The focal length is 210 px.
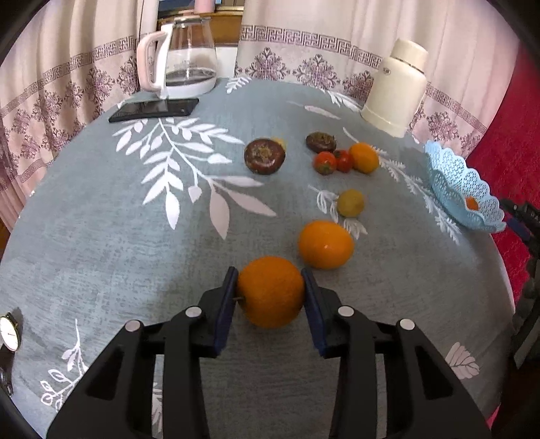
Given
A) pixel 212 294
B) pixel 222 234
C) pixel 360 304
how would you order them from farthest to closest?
pixel 222 234 → pixel 360 304 → pixel 212 294

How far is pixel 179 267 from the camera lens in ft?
0.450

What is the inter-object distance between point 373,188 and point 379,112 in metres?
0.282

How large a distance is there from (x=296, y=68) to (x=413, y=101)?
1.174 ft

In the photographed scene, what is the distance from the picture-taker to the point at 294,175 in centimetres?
22.6

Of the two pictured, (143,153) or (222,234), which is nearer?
(222,234)

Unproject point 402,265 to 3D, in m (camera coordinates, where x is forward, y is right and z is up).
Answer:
(0.165, 0.128, -0.043)

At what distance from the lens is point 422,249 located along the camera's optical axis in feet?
0.598

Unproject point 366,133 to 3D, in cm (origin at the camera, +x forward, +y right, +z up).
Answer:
(34.6, 19.2, 16.9)

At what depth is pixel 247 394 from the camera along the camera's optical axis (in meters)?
0.089

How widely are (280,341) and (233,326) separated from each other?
0.102 feet

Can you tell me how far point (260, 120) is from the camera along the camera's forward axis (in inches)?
11.97

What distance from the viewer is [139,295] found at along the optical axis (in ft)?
0.383

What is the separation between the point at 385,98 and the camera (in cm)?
35.0

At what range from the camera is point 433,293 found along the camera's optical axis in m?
0.145

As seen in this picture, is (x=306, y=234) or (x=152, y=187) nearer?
(x=306, y=234)

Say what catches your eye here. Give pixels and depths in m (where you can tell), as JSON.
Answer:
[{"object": "small yellow-green fruit", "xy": [351, 203], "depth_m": 0.184}, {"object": "pale blue lattice basket", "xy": [449, 182]}, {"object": "grey leaf-print bench", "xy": [101, 236], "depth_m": 0.137}]

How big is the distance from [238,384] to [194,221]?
0.129 m
